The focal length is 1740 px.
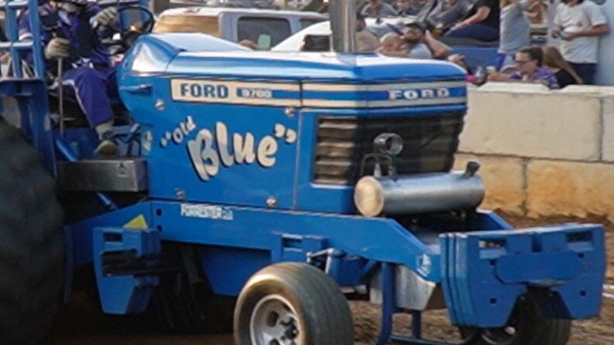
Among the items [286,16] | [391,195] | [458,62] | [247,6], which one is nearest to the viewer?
[391,195]

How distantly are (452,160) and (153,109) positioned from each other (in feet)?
4.66

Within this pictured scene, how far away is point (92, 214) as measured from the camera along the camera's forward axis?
27.4ft

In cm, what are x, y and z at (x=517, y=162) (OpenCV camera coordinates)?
(161, -8, 1332)

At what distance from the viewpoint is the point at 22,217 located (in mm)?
7745

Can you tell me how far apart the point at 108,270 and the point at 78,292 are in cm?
77

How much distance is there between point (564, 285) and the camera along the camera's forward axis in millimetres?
7253

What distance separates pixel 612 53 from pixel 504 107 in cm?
333

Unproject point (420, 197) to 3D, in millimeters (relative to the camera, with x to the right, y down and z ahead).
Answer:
(480, 107, 7370)

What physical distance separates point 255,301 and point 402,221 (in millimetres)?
738

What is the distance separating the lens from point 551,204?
1308 cm

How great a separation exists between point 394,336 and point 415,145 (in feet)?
2.72

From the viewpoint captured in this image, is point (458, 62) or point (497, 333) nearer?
point (497, 333)

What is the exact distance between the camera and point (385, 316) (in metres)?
7.23

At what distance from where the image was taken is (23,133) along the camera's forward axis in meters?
8.33

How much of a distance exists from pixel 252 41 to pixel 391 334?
1297cm

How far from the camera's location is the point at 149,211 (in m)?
8.08

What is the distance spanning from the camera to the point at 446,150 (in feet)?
25.3

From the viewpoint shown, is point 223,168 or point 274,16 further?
point 274,16

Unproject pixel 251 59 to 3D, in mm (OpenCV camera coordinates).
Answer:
(-249, -505, 7764)

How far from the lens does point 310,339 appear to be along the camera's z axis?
6.94 metres

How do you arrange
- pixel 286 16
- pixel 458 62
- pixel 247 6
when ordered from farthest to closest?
pixel 247 6 → pixel 286 16 → pixel 458 62
